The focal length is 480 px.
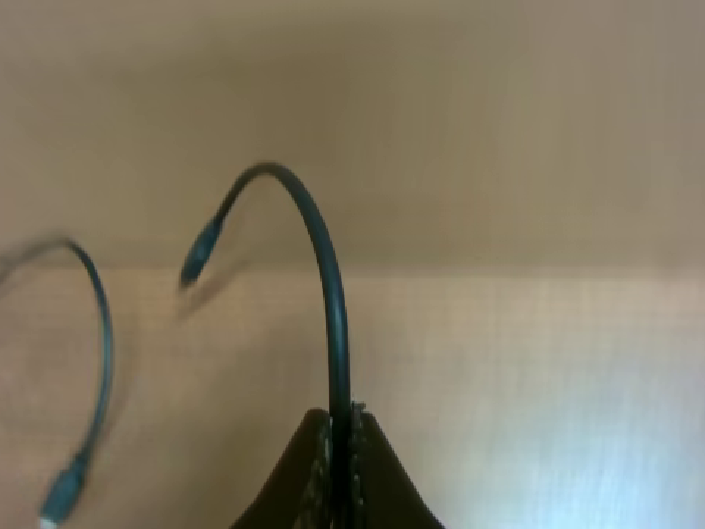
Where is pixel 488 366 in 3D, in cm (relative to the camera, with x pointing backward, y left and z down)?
(-22.4, -6.3, 4.8)

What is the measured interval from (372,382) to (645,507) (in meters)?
0.122

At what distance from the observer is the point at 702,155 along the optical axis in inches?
7.65

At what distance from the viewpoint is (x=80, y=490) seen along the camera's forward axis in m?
0.223

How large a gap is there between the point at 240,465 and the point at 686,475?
0.191m

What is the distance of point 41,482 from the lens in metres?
0.227

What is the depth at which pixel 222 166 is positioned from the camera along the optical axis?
0.716 ft

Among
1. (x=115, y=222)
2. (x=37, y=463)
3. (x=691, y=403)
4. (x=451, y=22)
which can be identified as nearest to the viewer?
(x=451, y=22)

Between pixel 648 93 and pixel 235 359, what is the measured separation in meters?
0.209

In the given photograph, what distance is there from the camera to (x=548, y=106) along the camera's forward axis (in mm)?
176

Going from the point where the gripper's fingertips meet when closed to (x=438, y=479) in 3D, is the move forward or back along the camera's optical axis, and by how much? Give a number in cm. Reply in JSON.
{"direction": "forward", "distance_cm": 11.1}

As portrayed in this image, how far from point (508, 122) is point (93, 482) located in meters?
0.246

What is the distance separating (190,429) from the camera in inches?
9.01

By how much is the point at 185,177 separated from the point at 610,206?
0.204 m

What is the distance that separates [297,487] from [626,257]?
228mm

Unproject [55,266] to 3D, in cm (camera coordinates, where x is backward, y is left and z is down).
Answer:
(-27.9, 17.6, 0.1)

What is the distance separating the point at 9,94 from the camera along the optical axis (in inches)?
7.24

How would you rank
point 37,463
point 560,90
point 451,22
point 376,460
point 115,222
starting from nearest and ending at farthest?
point 376,460, point 451,22, point 560,90, point 37,463, point 115,222

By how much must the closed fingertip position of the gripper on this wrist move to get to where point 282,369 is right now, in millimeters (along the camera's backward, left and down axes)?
(-140, 32, 18)

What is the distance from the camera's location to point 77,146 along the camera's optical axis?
210mm

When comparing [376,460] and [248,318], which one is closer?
[376,460]

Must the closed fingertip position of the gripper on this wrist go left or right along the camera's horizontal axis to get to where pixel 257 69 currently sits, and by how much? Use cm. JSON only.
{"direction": "left", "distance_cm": 3.1}

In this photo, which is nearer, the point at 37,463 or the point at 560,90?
the point at 560,90

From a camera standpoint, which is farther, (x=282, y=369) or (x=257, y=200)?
(x=257, y=200)

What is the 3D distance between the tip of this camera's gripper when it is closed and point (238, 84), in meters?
0.132

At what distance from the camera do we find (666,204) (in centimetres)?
22.7

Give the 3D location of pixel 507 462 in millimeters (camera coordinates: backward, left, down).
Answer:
(-206, -67, 85)
